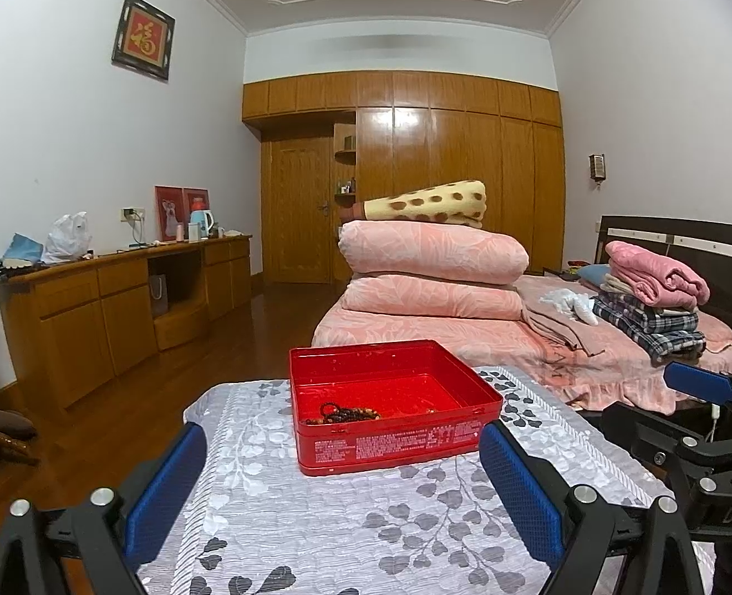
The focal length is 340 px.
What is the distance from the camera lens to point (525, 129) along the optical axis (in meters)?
3.083

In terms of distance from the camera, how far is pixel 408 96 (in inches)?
123.73

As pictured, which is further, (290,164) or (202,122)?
(290,164)

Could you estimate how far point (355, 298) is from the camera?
1.150 m

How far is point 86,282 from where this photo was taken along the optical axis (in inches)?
45.11

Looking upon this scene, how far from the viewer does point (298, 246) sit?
4054 millimetres

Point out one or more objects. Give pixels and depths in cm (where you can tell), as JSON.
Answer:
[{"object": "bed", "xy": [454, 331], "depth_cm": 102.5}, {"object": "leaf-print cloth", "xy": [321, 559], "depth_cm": 21.9}, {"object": "red tin", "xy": [393, 409]}]

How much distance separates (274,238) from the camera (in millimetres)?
4089

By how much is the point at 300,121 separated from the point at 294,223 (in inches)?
49.59

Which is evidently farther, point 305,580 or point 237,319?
point 237,319

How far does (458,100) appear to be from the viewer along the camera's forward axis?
10.165ft

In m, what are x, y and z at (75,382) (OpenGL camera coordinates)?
(-1.281, -0.346, -1.065)

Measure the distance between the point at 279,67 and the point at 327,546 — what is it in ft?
13.846

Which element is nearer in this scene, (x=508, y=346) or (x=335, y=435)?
(x=335, y=435)

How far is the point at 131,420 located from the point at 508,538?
4.694ft

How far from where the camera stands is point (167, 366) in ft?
5.316

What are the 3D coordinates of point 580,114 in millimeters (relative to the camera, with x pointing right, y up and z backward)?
(2190, 1893, -2585)

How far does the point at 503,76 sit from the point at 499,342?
350.3 cm
